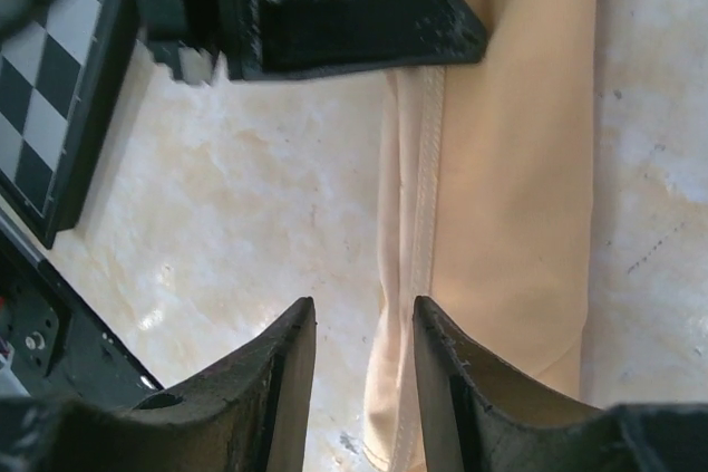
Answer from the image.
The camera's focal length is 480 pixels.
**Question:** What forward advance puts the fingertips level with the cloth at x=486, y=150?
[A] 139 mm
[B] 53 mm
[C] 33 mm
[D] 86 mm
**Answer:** B

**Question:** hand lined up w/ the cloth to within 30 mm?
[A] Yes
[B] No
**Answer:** B

